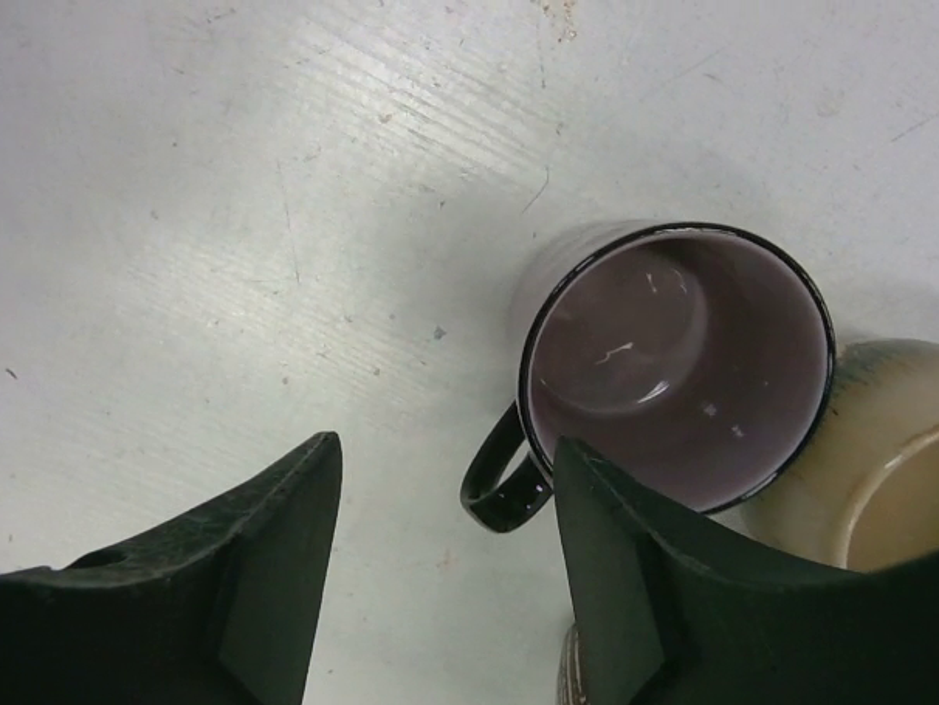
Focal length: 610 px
Does the TCP fall short of the black-rimmed mug seen at (673, 364) after 20 cm along its heading?
No.

What is the lateral distance, with direction, from the gripper tips to the black-rimmed mug seen at (673, 364)?
Right: 8.8 cm.

